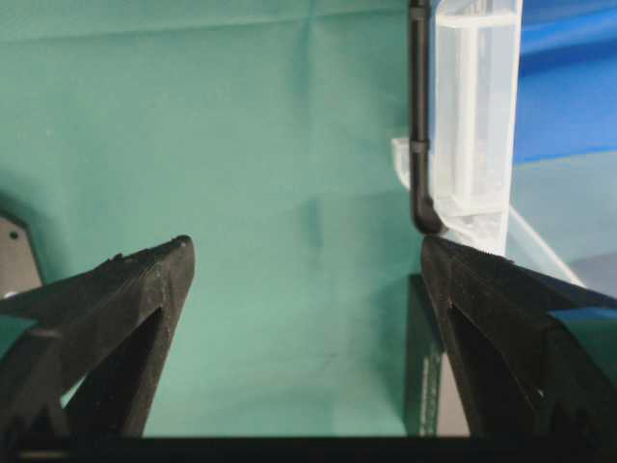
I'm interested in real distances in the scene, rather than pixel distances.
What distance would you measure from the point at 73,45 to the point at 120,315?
276mm

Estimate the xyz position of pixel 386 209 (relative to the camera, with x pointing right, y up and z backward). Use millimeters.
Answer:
(58, 11, -408)

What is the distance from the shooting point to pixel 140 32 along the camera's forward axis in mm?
346

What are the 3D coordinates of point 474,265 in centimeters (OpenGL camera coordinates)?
(3.8, -0.8, -13.3)

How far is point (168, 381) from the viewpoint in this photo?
455mm

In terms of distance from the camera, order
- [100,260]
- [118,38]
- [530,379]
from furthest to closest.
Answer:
[100,260], [118,38], [530,379]

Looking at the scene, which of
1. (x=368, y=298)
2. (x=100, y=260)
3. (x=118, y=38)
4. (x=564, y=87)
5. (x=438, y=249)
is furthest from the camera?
(x=368, y=298)

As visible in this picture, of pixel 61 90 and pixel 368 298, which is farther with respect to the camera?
pixel 368 298

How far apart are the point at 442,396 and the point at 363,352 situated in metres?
0.095

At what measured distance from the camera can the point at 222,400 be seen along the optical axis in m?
0.467

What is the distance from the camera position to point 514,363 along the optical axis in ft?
0.345

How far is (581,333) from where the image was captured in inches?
3.75

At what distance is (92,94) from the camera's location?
35.8 centimetres

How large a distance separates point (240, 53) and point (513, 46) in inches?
7.29

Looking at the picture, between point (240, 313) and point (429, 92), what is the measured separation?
0.730 feet

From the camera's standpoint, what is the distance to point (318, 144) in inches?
15.11

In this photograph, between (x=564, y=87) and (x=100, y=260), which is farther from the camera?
(x=100, y=260)

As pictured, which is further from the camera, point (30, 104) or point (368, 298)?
point (368, 298)

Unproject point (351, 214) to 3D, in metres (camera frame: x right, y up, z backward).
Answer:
(0.035, 0.008, -0.408)

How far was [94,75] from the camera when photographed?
354 mm

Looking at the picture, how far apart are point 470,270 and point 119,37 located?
0.923 feet

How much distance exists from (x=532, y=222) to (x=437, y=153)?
0.718 feet

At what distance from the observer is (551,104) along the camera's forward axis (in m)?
0.379
